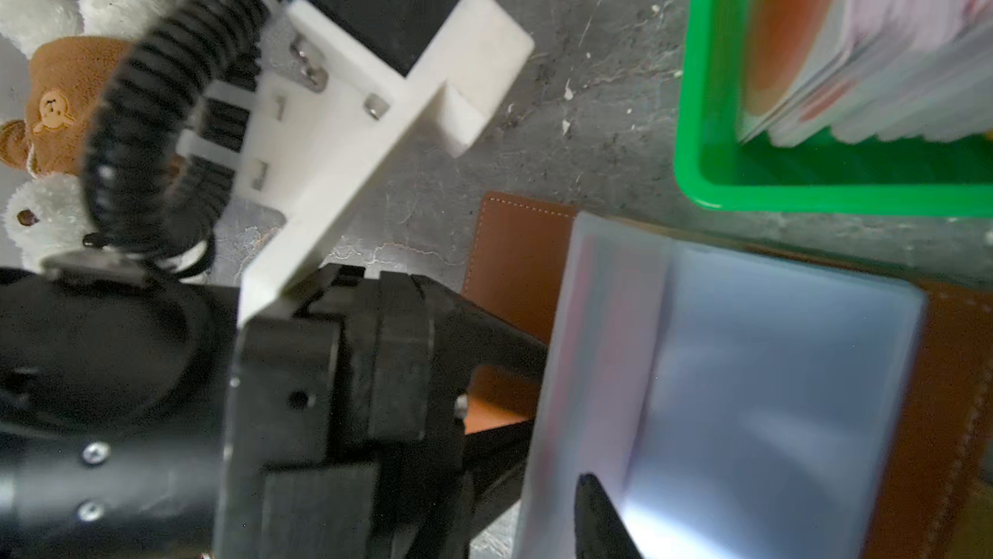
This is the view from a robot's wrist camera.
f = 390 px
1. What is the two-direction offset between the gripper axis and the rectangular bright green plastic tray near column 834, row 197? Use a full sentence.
To line the gripper up with the rectangular bright green plastic tray near column 834, row 197 in its own frame, it should move 6.5 cm to the right and 6.4 cm up.
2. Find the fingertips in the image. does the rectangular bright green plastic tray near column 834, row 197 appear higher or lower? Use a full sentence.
The rectangular bright green plastic tray near column 834, row 197 is higher in the image.
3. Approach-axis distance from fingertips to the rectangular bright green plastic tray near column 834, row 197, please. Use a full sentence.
Projected onto the approach axis, the distance from the fingertips to the rectangular bright green plastic tray near column 834, row 197 comes to 1.5 cm.
